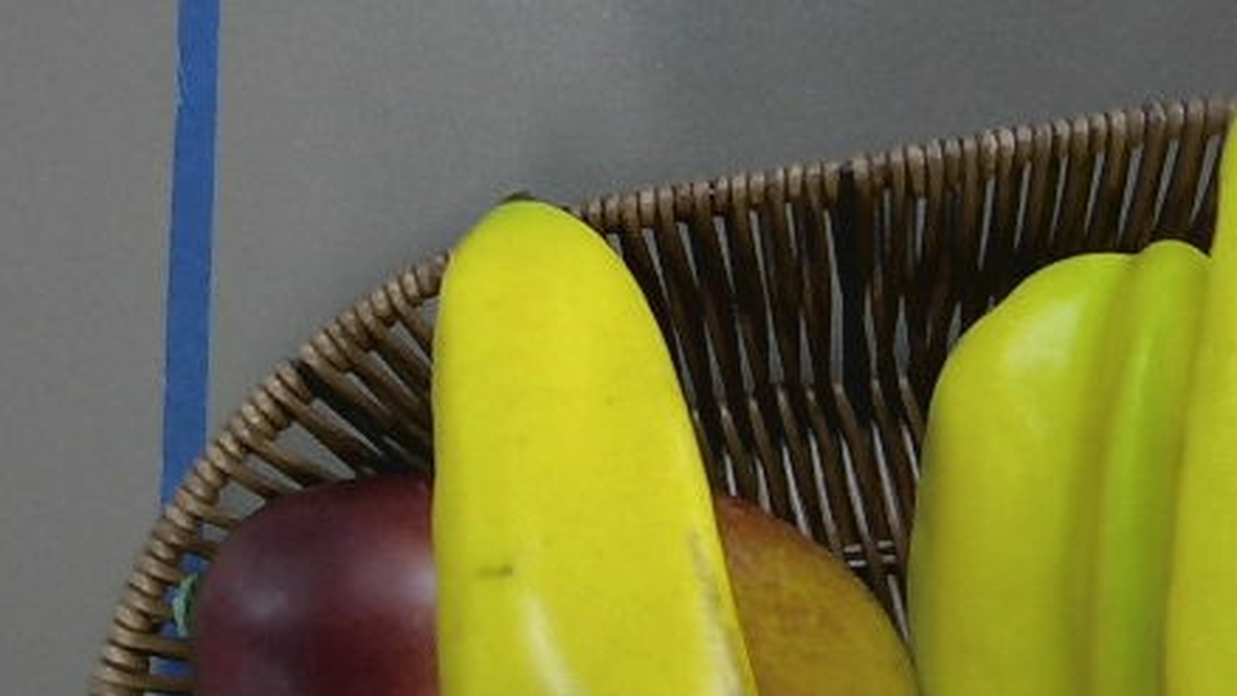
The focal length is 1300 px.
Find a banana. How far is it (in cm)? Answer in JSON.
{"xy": [584, 686], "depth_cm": 14.7}
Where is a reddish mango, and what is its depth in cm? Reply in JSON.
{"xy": [316, 663], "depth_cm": 20.8}
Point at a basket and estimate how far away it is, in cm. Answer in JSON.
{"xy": [798, 221], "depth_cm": 23.2}
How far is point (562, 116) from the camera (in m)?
0.285
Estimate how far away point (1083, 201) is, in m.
0.229
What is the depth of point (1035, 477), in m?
0.195
